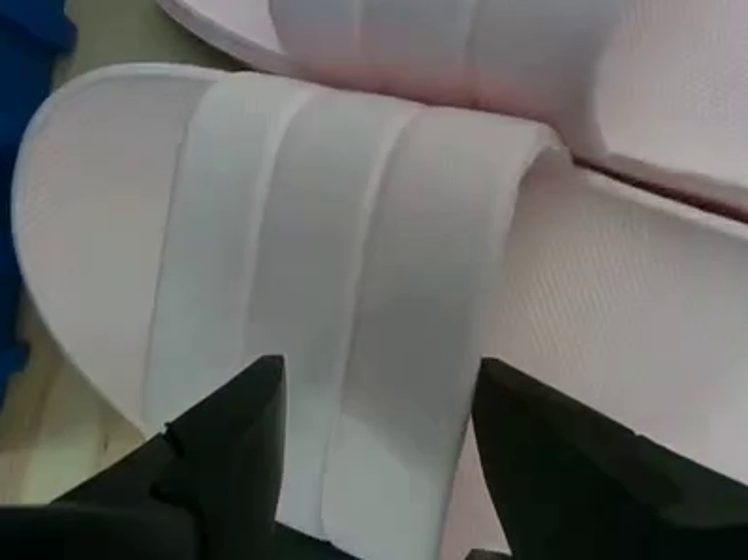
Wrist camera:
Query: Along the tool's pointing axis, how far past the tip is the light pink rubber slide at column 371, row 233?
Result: about 0.3 inches
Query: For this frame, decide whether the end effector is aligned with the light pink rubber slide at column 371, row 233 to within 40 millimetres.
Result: yes
